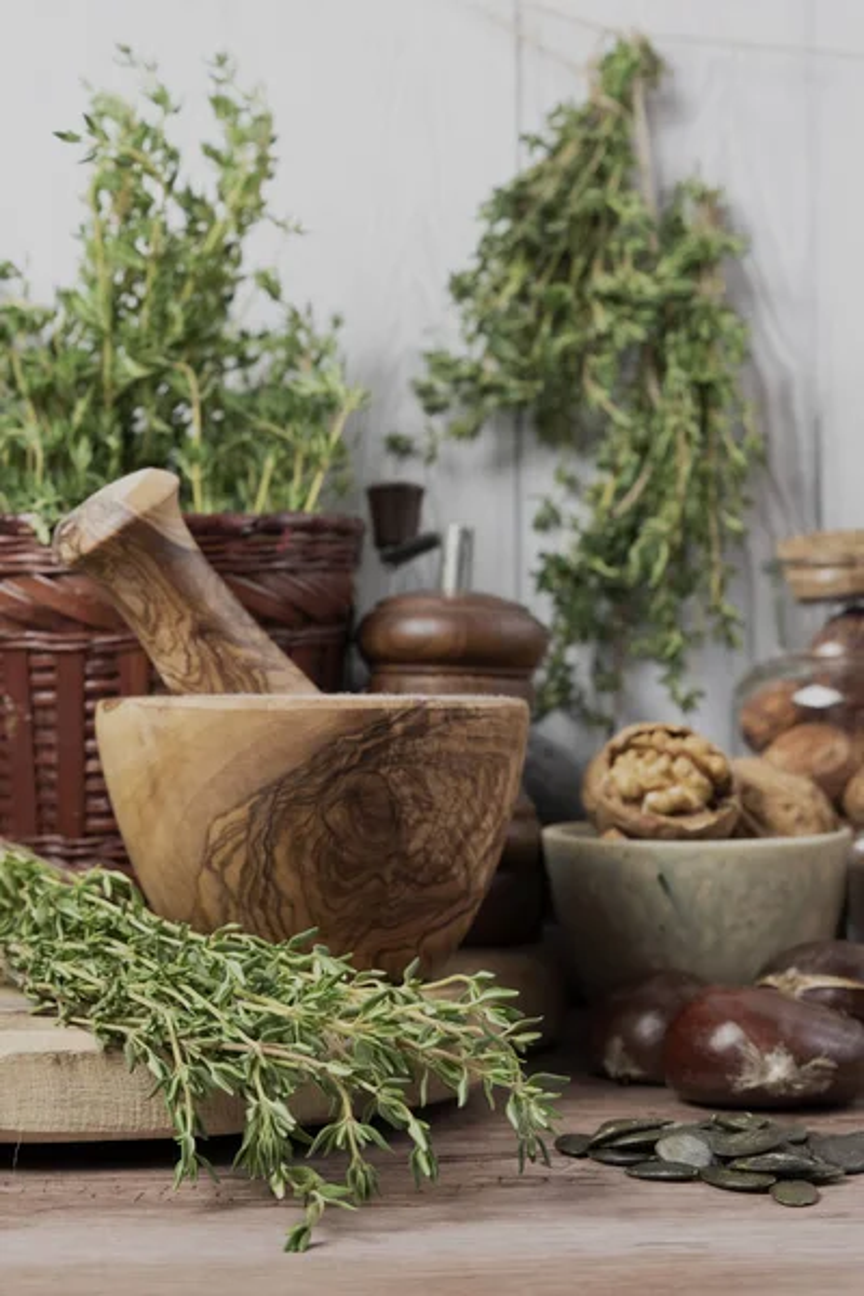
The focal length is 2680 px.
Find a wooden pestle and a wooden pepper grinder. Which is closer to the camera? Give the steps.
Wooden pestle: pixel (171, 590), depth ≈ 74.3 cm
Wooden pepper grinder: pixel (467, 664), depth ≈ 83.9 cm
Depths: 74.3 < 83.9
Closer to the camera: wooden pestle
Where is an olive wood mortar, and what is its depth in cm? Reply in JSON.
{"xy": [284, 763], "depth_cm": 67.5}
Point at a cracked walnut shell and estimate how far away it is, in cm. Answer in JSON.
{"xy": [662, 785], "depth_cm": 80.0}
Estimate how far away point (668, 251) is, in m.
0.94
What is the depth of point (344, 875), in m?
0.69
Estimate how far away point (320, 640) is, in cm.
84.0
